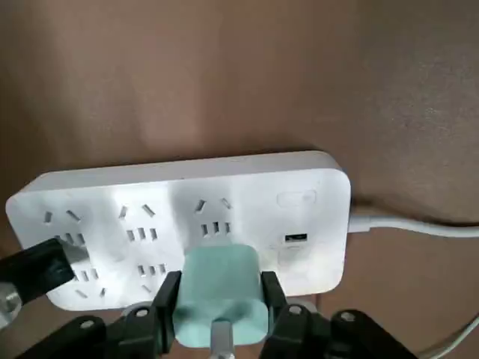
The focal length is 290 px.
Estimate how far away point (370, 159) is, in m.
0.176
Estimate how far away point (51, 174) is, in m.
0.165
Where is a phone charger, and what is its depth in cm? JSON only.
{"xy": [220, 299], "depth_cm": 12.5}
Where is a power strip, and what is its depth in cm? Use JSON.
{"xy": [173, 203], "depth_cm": 15.1}
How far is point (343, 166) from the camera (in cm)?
17.7
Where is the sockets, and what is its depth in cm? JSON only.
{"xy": [147, 234], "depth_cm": 15.9}
